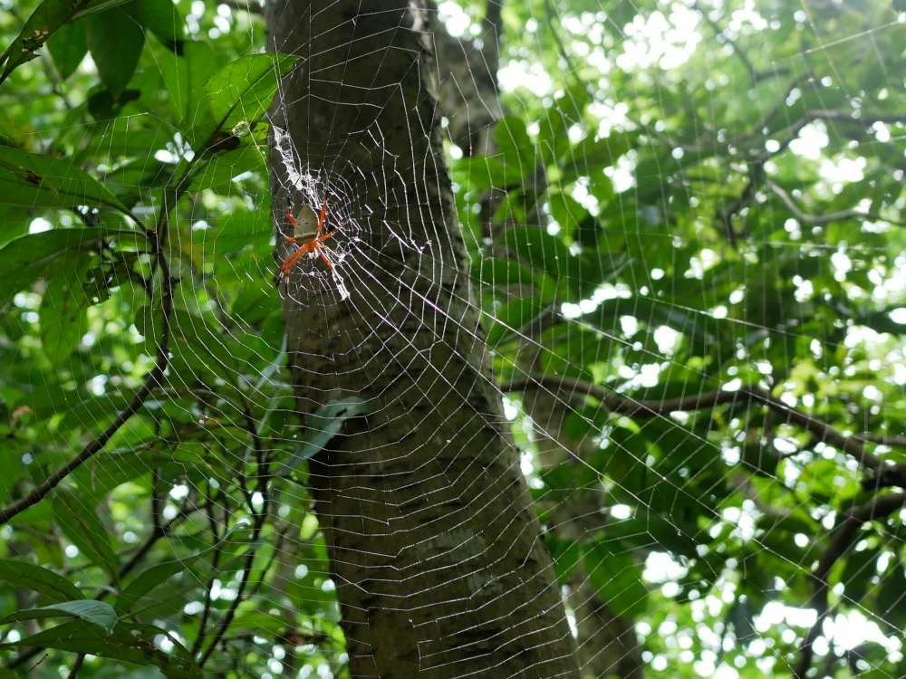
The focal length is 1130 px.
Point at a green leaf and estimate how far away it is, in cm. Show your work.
Pixel: (64, 306)
Opposite edges: (56, 362), (72, 251)
Span in pixels = √((72 − 56)² + (362 − 251)²) = 112 px
Actual span ≈ 11.0 cm
Distance from the camera = focal length × actual span ÷ span in pixels = 1130 × 11.0 ÷ 112 = 111.0 cm
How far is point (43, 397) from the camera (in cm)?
115.5
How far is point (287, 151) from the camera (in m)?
1.062
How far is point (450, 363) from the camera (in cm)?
95.8
